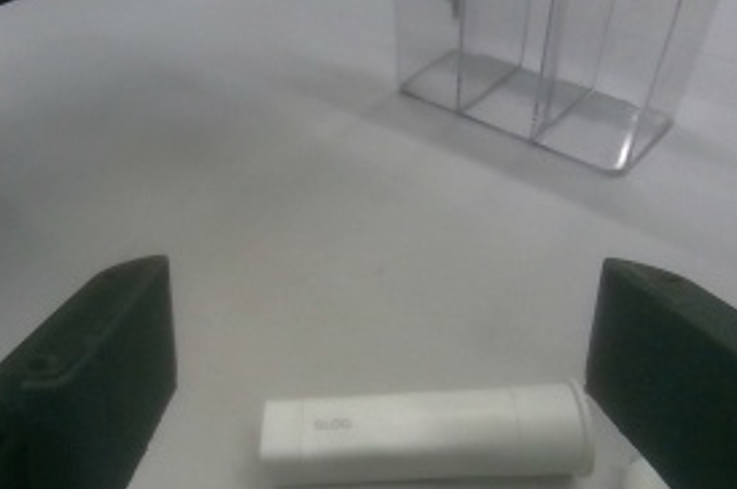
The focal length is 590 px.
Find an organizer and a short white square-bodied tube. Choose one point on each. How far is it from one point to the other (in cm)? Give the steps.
Organizer: at (552, 20), depth ≈ 22.7 cm
Short white square-bodied tube: at (488, 431), depth ≈ 15.4 cm
Difference across the image ≈ 14.5 cm
Depth difference = 22.7 − 15.4 = 7.3 cm
Straight-line distance = √(difference across the image² + depth difference²) = √(14.5² + 7.3²) = 16.2 cm
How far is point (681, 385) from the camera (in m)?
0.076
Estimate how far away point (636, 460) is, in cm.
16.2
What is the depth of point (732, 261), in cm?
21.3
